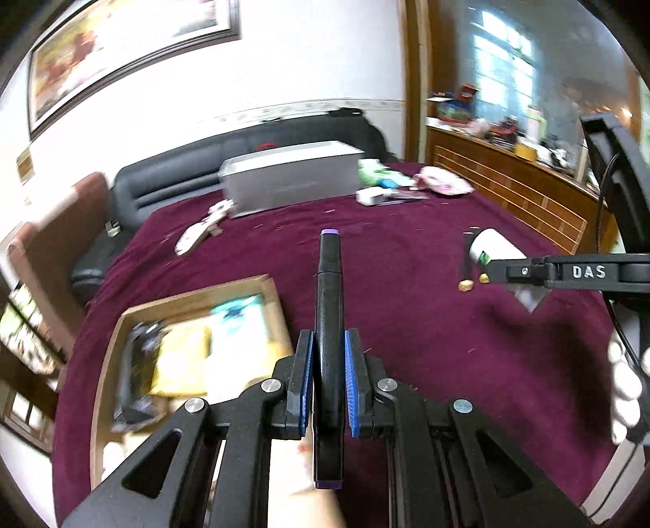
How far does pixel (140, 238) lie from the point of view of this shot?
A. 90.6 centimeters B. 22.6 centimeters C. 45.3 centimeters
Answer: C
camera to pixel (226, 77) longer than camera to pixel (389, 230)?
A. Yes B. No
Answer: A
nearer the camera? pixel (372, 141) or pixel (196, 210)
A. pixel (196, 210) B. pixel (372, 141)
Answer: A
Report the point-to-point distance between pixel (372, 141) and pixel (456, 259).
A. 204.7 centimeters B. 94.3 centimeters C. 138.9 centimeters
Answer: C
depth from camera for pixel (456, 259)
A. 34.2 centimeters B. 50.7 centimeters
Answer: A
